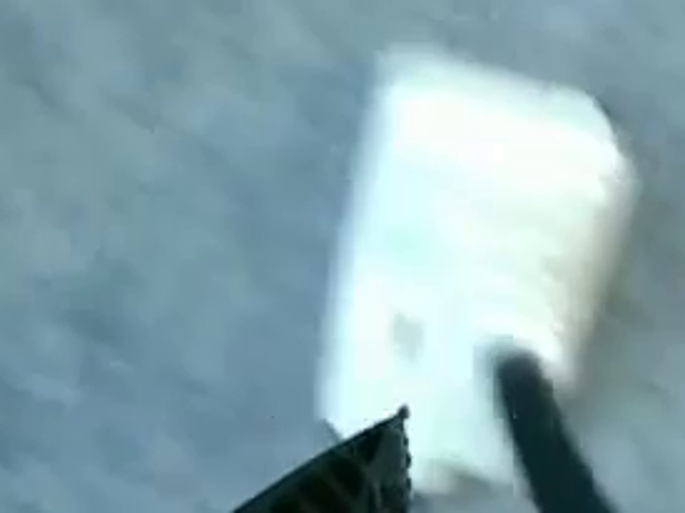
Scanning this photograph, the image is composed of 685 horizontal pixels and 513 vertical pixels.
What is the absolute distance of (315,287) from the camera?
0.179m

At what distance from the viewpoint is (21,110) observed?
0.175 m

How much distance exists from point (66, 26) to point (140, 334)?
49mm

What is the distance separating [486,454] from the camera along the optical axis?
0.176m

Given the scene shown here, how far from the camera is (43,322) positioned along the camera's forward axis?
18.8 centimetres

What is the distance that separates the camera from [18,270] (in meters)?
0.185

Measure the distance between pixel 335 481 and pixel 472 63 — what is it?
70mm

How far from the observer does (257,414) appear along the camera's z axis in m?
0.188

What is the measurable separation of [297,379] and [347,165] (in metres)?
0.038

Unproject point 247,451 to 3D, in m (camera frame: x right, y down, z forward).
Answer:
(-0.016, 0.033, 0.190)

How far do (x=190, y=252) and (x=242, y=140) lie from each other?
0.020 metres

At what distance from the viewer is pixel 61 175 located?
0.584ft

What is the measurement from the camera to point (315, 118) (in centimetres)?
16.9

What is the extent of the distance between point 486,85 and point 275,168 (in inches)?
1.36

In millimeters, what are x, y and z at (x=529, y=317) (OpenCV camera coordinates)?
(28, 9, 167)

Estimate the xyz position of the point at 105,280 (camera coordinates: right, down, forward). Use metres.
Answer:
(-0.037, 0.004, 0.184)

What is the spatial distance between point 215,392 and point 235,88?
1.99 inches

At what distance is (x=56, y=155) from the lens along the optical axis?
6.96 inches
